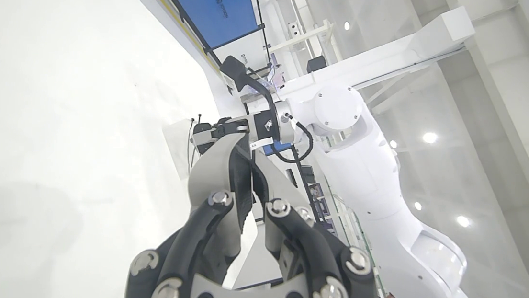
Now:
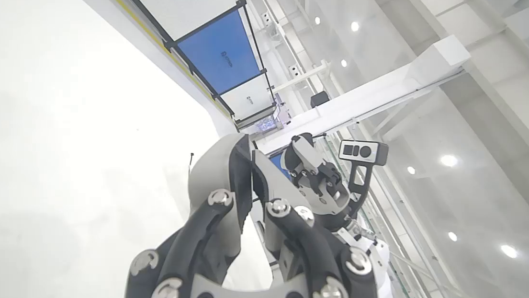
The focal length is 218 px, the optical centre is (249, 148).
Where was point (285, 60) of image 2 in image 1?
[285, 15]
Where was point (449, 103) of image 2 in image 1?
[443, 80]
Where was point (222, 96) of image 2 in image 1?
[215, 51]
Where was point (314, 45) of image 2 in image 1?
[318, 0]
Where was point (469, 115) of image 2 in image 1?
[459, 94]
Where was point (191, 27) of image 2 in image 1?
out of view
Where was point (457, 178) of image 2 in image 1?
[434, 154]
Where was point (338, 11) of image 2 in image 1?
out of view
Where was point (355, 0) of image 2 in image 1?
out of view
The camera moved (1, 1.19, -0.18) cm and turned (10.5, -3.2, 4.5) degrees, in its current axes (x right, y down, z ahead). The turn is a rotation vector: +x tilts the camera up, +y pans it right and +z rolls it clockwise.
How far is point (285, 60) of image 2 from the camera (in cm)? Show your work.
In image 1: (285, 15)
Lens distortion: small
Without the rotation = (285, 15) rotated by (-10.5, 3.2, -4.5) degrees = (286, 61)
Parallax in x = 286 - 285 = 1 px, too small to triangulate
Depth ≈ 538.7 cm
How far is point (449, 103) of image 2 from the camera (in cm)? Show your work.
In image 1: (443, 80)
Lens distortion: small
Without the rotation = (443, 80) rotated by (-10.5, 3.2, -4.5) degrees = (452, 104)
Parallax in x = 452 - 449 = 3 px, too small to triangulate
Depth ≈ 293.5 cm
